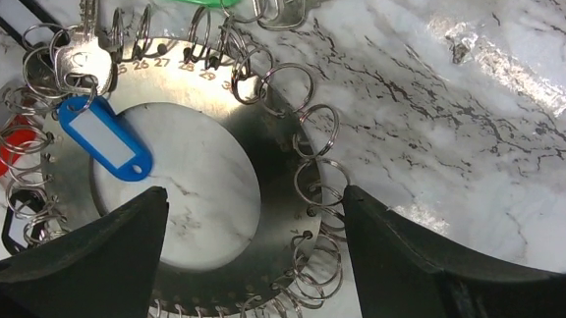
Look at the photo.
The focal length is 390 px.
To move the blue tag at (x=94, y=128) toward the middle of the image, do I slide it left or right? Right
Is the numbered metal plate at (x=164, y=79) farther from the left or right edge of the photo? Right
